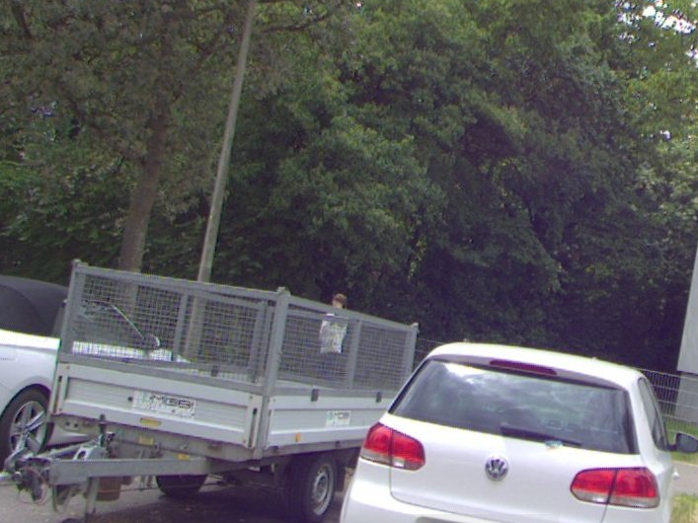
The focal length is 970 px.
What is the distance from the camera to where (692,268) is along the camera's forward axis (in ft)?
79.7

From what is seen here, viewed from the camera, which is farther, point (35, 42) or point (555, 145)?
point (555, 145)

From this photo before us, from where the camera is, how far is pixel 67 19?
1226 centimetres

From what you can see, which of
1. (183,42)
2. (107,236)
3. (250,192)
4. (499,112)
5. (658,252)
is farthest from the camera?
(658,252)

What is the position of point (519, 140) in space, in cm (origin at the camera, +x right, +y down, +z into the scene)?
(357, -246, 2031)

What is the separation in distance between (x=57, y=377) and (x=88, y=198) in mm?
15709

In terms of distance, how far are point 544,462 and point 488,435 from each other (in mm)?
333

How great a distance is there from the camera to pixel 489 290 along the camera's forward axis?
74.0ft

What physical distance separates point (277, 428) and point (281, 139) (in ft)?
45.3

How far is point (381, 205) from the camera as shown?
1777 centimetres

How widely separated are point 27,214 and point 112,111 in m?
8.17

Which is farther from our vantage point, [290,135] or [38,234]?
[38,234]

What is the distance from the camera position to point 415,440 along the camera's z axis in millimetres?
4885

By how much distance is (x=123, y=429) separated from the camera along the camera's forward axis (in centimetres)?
636

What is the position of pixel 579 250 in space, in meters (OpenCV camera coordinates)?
(5.57, -0.29, 23.20)

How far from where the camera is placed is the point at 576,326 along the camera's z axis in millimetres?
24563

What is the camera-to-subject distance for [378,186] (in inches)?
713

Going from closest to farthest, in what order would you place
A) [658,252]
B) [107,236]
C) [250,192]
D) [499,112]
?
1. [250,192]
2. [499,112]
3. [107,236]
4. [658,252]

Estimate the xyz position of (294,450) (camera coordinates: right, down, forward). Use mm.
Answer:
(-333, 1173, 6418)

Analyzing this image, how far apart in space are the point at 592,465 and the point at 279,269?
1534 centimetres

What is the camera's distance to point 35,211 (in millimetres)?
21922

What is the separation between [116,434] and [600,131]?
19.5 m
